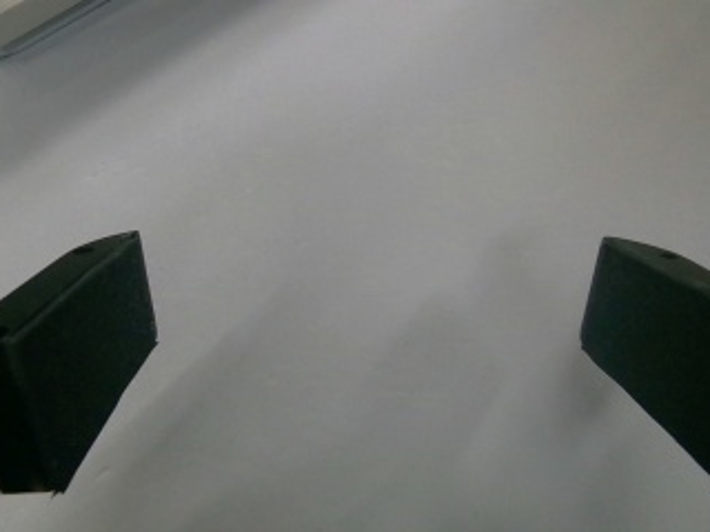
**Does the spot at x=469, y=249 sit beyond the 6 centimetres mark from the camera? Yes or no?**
Yes

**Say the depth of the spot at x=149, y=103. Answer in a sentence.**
The z-distance from the camera to the spot at x=149, y=103 is 15.5 centimetres.

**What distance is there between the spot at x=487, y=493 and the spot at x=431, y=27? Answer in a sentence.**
The vector from the spot at x=487, y=493 to the spot at x=431, y=27 has a length of 14.6 centimetres.

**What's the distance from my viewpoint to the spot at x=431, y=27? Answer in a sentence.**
The distance between the lens and the spot at x=431, y=27 is 16.8 centimetres.

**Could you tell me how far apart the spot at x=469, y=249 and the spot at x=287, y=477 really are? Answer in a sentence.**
A straight line from the spot at x=469, y=249 to the spot at x=287, y=477 would be 7.5 centimetres long.

